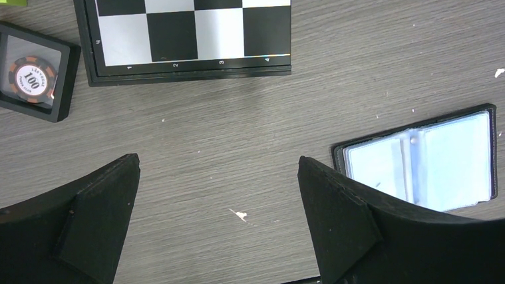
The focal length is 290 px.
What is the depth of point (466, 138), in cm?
27.3
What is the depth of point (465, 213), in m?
0.308
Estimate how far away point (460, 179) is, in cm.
28.5
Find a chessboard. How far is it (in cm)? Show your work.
Location: (180, 21)
Edges: (78, 24), (291, 24)
Size in pixels = 291 - 78 = 213 px
Real size ≈ 15.8 cm
Depth = focal length · real size / size in pixels = 290 · 15.8 / 213 = 21.5 cm
